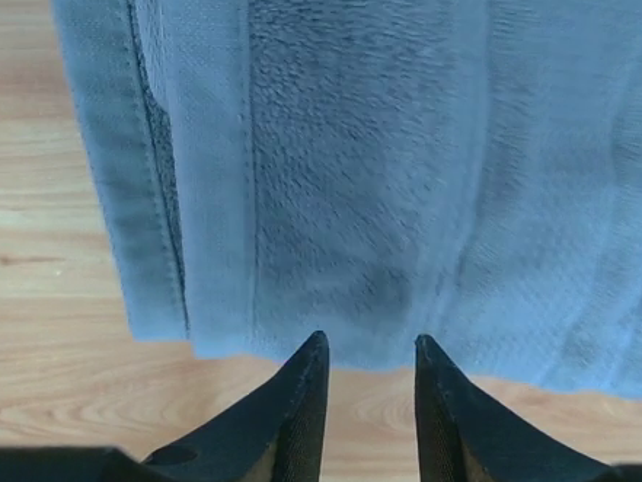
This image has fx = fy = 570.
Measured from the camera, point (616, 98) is 14.1 cm away.
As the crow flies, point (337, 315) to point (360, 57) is 7.2 cm.
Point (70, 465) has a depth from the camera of 3.4 cm.
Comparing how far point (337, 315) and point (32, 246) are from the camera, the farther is point (32, 246).
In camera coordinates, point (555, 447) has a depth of 7.6 cm.
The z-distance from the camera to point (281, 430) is 8.4 cm.
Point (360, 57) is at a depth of 13.6 cm.
